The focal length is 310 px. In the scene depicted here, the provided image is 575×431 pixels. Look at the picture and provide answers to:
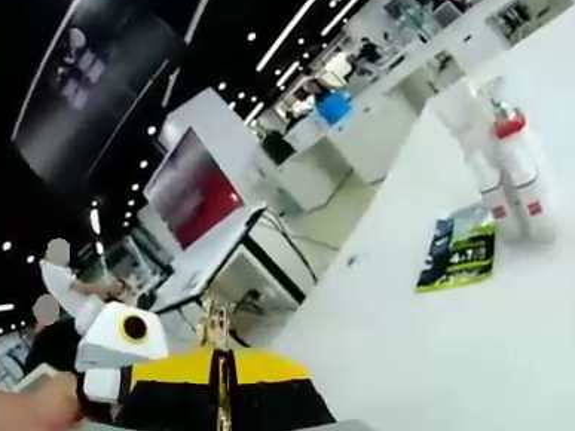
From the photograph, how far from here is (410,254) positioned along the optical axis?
0.468 metres

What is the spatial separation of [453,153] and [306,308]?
1.521ft

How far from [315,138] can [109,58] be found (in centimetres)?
286.4

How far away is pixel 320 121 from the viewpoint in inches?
129.29

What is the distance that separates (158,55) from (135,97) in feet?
0.359

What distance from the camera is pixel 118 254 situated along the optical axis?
162.50 inches

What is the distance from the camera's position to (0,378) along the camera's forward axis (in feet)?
10.208

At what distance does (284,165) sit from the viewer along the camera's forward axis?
3886mm

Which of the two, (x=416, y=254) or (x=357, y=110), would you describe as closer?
(x=416, y=254)

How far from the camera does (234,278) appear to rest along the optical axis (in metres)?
2.270

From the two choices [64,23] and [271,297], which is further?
[271,297]

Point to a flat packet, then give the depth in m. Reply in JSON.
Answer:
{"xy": [453, 248], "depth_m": 0.392}

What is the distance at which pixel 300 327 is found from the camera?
0.521 m

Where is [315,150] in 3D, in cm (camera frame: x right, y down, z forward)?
(36.6, -79.8, 386.7)

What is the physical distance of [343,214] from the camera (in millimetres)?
3130

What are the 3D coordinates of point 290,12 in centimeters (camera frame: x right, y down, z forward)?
(20.3, -325.0, 433.7)

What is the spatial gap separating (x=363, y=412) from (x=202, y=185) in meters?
0.594

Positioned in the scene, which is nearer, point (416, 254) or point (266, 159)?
point (416, 254)
